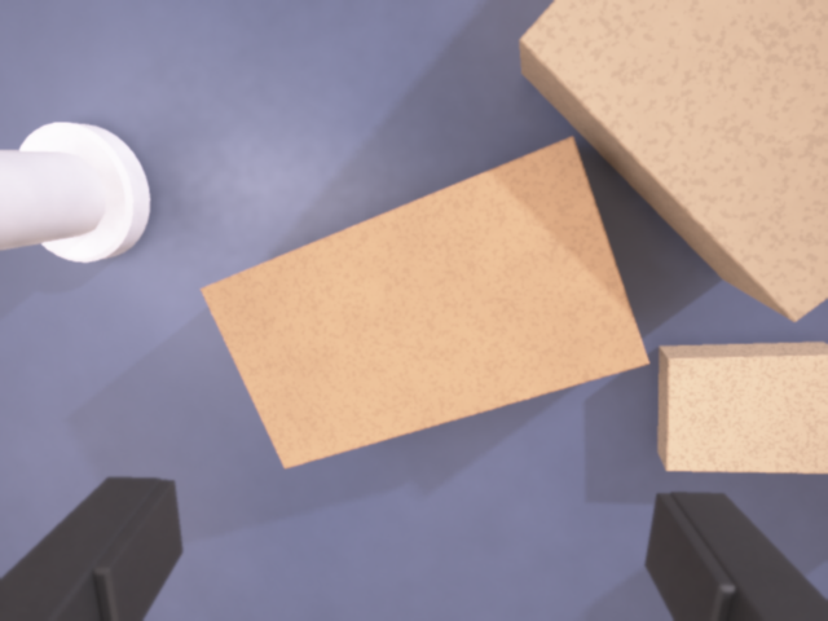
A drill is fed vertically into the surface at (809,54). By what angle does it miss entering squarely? ~0 degrees
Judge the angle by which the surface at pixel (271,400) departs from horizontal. ~0 degrees
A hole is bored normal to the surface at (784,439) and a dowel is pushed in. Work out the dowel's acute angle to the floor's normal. ~0 degrees
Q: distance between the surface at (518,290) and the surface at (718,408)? ~14 cm
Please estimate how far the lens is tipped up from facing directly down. ~18 degrees
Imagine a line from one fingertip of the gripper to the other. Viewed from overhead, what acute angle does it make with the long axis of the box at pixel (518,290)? ~23 degrees
